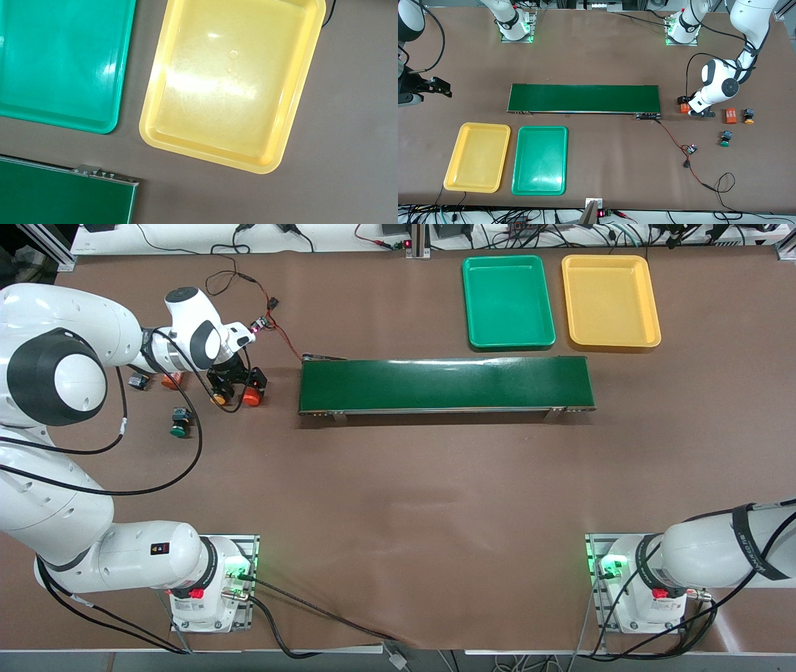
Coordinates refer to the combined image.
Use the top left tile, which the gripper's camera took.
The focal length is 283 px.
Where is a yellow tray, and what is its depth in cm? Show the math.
Position in the image: (236, 73)
Opposite edges: (157, 47), (303, 84)
Size in the image = sqrt((303 - 157)^2 + (84 - 47)^2) = 151 px
Physical size ≈ 26.2 cm
Depth = focal length * physical size / size in the image = 283 * 26.2 / 151 = 49.1 cm
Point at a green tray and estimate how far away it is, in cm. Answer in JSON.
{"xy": [53, 46], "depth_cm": 50.2}
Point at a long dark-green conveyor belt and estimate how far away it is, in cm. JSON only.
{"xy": [43, 206], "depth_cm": 47.1}
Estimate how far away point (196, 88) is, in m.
0.52
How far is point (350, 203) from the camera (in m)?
0.56
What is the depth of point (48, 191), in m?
0.47
